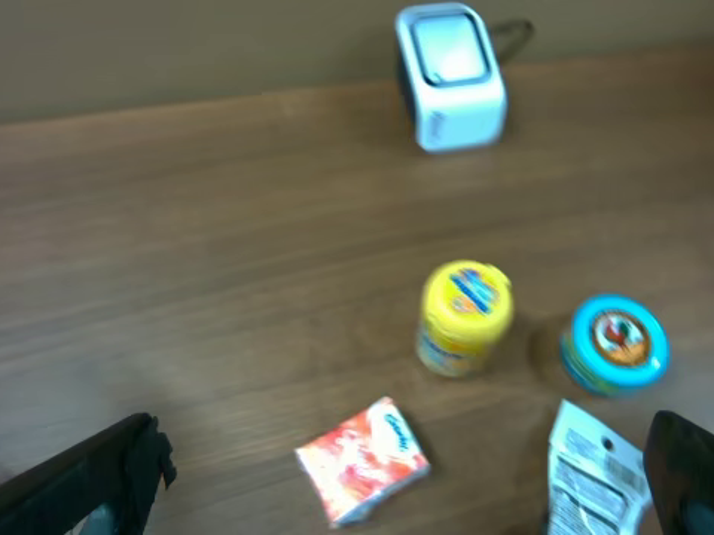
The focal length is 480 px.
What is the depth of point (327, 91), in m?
0.536
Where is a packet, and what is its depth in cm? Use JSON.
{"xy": [363, 459], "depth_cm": 30.9}
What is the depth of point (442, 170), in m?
0.486
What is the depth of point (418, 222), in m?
0.451
